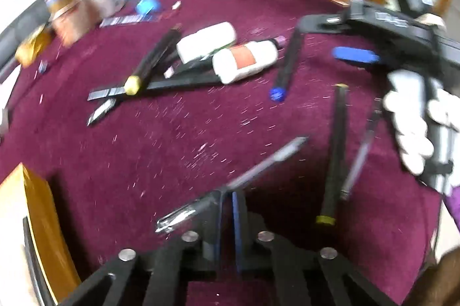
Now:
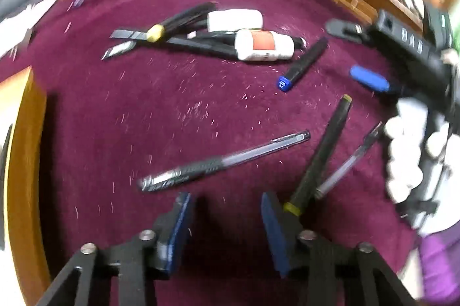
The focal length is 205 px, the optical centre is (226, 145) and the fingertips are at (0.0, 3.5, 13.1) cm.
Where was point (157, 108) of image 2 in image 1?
[163, 163]
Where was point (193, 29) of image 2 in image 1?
[168, 65]
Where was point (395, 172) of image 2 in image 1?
[406, 147]
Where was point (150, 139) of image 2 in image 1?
[169, 197]
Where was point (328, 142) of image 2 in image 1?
[338, 139]
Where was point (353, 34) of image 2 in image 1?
[332, 27]
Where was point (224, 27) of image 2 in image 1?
[197, 54]
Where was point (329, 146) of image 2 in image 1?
[340, 143]
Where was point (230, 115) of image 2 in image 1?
[237, 146]
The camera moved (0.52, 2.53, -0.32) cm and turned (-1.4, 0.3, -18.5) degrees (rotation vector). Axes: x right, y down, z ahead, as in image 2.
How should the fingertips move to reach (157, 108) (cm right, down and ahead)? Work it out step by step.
Same point in image 1: (163, 163)
Lens distortion: small
Without the rotation = (163, 163) rotated by (1.4, -0.3, 18.5) degrees = (160, 137)
Disparity in y = 137 - 108 = 29 px
Pixels from centre = 137 - 145 = -8 px
Depth = (focal length * move down - pixels from centre * move ahead) / disparity = (205 * 2.53 - (-8) * (-0.32)) / 29 = (518.65 - 2.56) / 29 = 516.09 / 29 = 17.8 cm
Right of the camera ≈ -6.4 cm
Down from the camera ≈ -3.4 cm
Offset = (right, down, depth) - fingertips = (-6.4, -3.4, 17.8) - (0.0, 3.5, 13.1) = (-6.4, -6.9, 4.7) cm
Between the fingers? no
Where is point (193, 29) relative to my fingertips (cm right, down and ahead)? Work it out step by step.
Same point in image 1: (168, 65)
Lens distortion: too large to triangulate
Depth ≈ 21.3 cm
Right of the camera ≈ -4.0 cm
Down from the camera ≈ -13.7 cm
Offset = (right, down, depth) - fingertips = (-4.0, -13.7, 21.3) - (0.0, 3.5, 13.1) = (-4.0, -17.2, 8.2) cm
Between the fingers? no
